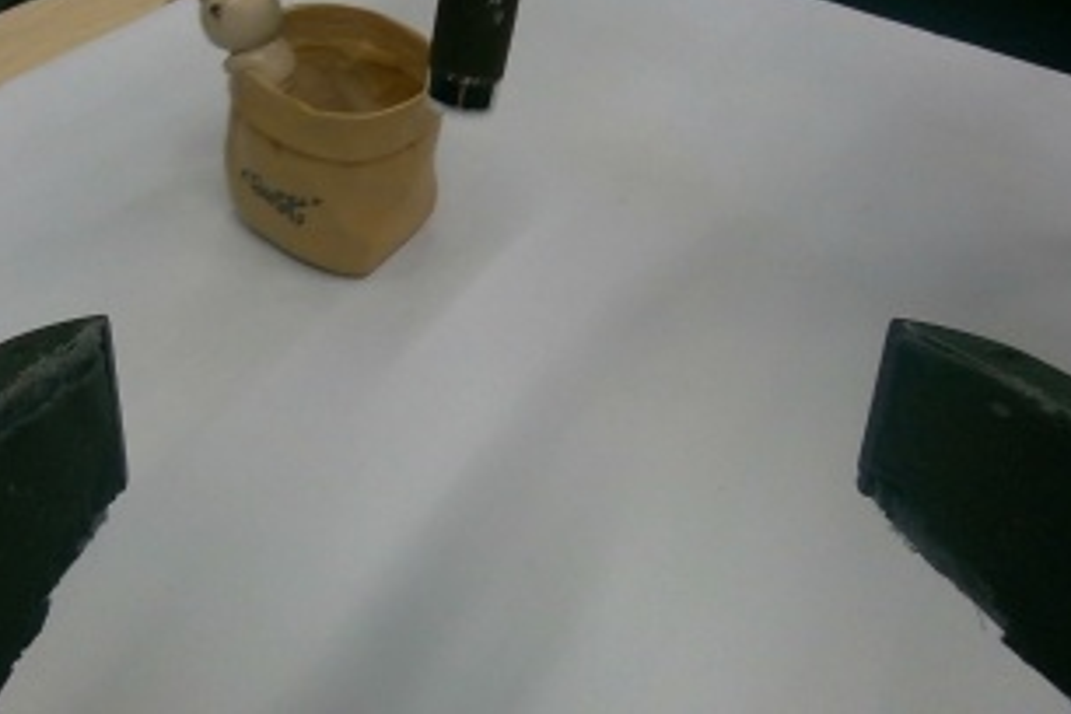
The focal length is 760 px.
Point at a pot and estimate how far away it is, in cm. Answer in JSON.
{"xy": [337, 162], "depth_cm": 25.9}
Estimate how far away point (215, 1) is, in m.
0.247
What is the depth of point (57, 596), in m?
0.214
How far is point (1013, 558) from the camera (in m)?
0.070
